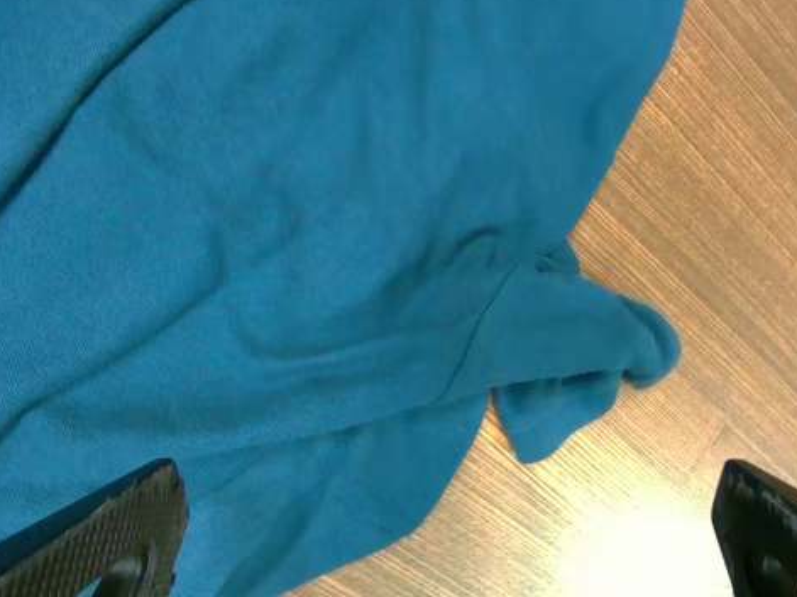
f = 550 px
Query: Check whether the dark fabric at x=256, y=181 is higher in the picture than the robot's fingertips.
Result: Yes.
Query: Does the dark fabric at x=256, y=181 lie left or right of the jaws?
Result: Relative to the end effector, the dark fabric at x=256, y=181 falls on the left.
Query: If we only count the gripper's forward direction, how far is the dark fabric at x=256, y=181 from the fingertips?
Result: For the fingertips to be even with the dark fabric at x=256, y=181, the arm must advance 138 millimeters.
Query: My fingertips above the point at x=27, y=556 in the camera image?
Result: Yes.
